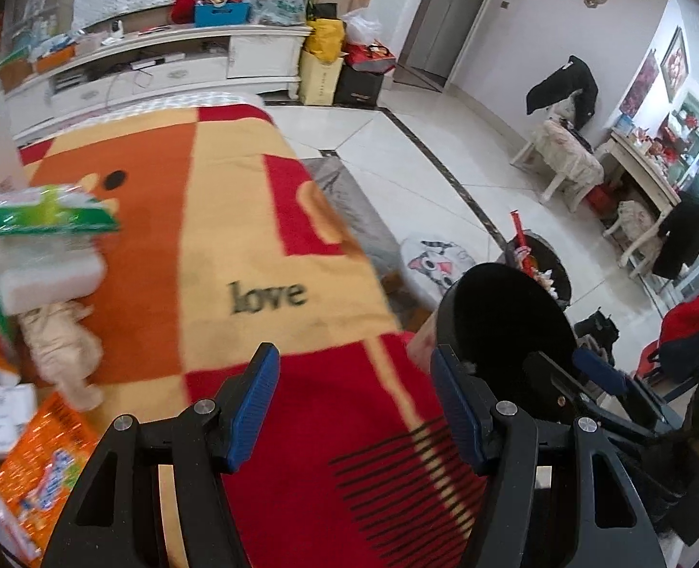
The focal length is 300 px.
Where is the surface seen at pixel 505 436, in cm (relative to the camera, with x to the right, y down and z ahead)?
(4.2, 4.2, 6.4)

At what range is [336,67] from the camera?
1.373m

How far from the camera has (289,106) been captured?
4.808 ft

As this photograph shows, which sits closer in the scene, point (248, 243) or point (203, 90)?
point (248, 243)

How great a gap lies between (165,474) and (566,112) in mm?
2505

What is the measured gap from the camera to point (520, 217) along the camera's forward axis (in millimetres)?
1414

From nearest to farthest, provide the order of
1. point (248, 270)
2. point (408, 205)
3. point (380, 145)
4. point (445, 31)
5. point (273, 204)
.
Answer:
point (248, 270) → point (273, 204) → point (408, 205) → point (380, 145) → point (445, 31)

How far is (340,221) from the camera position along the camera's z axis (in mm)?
285

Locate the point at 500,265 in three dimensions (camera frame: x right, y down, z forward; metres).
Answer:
(0.181, -0.022, 0.322)

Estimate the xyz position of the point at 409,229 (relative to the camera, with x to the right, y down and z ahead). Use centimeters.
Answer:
(22.2, -20.2, 106.6)

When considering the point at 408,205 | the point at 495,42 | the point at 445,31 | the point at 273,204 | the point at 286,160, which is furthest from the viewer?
the point at 445,31

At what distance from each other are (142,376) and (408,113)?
86.46 inches

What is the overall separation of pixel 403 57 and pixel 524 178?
8.257 feet

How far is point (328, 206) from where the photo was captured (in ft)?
0.955

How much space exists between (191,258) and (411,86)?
9.957 ft

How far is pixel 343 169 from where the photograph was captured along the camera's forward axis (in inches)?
46.50

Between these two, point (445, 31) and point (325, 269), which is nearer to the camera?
point (325, 269)

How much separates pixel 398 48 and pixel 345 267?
2.400 m

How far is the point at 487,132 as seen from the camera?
216.8cm

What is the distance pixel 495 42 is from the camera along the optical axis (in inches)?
76.46

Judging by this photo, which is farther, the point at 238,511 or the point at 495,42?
the point at 495,42

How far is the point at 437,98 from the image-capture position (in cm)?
237.8

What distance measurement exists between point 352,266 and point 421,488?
7.04 inches
